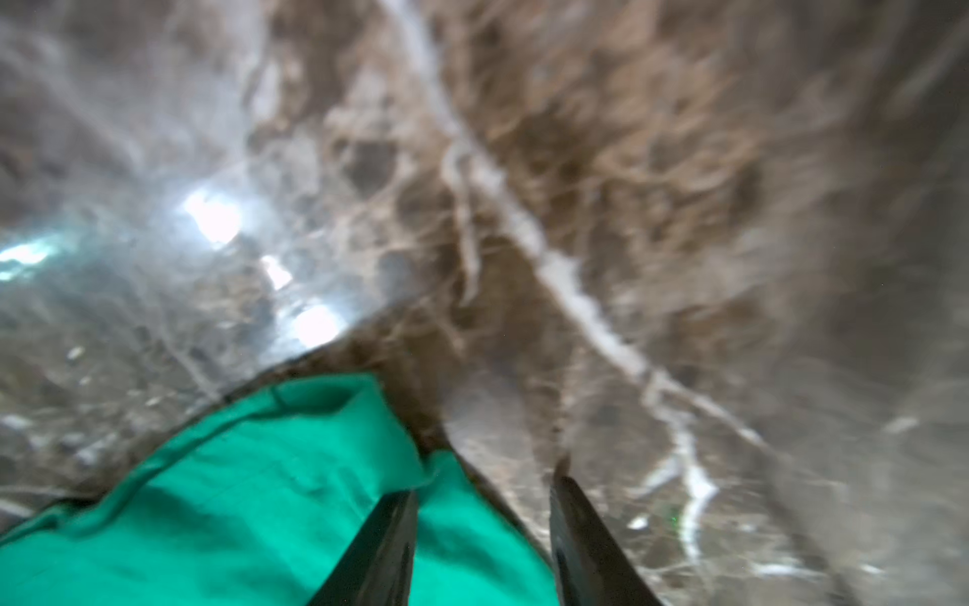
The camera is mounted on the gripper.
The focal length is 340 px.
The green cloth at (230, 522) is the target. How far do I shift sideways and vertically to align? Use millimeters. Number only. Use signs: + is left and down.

(+72, +8)

